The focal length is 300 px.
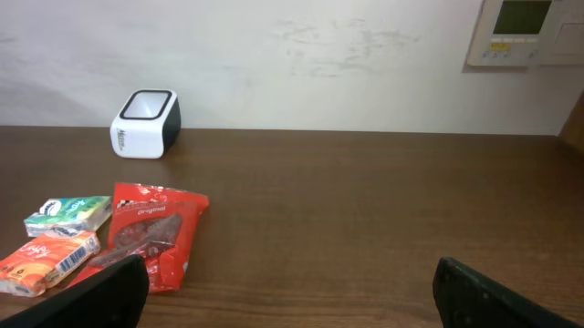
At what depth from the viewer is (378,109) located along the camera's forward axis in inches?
24.08

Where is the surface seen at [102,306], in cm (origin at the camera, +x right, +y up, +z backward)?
(-4.7, -3.6, -7.3)

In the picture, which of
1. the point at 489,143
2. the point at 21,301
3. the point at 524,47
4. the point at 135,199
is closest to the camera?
the point at 21,301

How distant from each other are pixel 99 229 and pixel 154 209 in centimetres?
8.3

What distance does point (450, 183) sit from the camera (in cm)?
46.0

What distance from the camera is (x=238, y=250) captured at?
332mm

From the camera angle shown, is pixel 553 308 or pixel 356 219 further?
pixel 356 219

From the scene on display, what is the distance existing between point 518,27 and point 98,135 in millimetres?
820

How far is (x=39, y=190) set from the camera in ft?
1.399

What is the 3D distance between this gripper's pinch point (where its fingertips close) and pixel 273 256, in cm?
24.0

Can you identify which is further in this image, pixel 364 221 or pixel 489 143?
pixel 489 143

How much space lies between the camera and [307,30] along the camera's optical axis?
1.773 feet

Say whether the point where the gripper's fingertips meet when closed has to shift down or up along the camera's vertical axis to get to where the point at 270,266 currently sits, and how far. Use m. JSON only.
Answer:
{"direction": "down", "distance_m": 0.075}

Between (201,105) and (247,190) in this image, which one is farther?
(201,105)

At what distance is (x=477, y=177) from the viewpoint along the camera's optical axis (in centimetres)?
47.8

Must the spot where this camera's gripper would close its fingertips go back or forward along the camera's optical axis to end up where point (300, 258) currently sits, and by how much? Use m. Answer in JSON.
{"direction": "forward", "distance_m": 0.228}

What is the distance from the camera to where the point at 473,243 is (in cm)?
34.5

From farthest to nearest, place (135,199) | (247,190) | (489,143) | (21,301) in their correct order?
1. (489,143)
2. (247,190)
3. (135,199)
4. (21,301)

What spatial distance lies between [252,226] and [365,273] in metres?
0.143

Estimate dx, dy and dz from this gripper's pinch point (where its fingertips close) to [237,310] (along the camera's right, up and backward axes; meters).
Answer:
(-0.047, -0.099, -0.172)

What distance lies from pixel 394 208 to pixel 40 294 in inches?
15.67

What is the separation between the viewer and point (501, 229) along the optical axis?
36.8 centimetres

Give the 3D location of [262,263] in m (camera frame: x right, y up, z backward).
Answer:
(-0.029, -0.108, -0.315)

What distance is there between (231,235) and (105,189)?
8.78 inches

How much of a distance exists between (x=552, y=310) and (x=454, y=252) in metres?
0.090

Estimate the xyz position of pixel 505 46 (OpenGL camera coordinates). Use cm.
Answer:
(39.5, 21.2, -53.5)

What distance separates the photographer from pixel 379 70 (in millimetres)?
572
